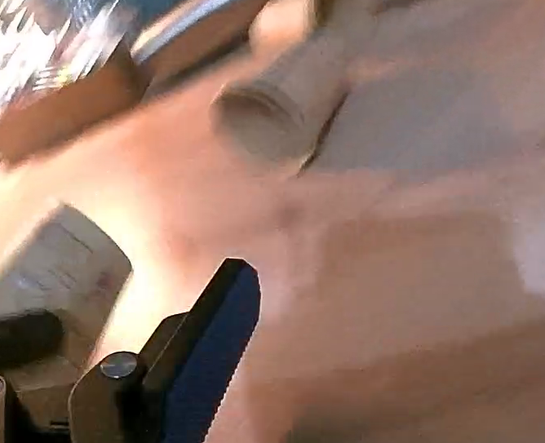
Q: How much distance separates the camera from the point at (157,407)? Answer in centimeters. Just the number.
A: 8.0
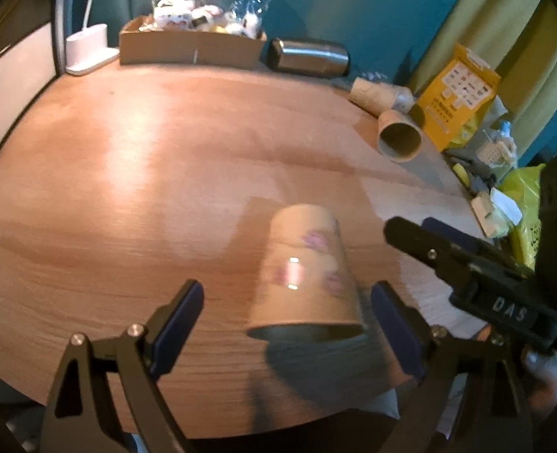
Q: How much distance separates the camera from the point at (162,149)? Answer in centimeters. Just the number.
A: 20.2
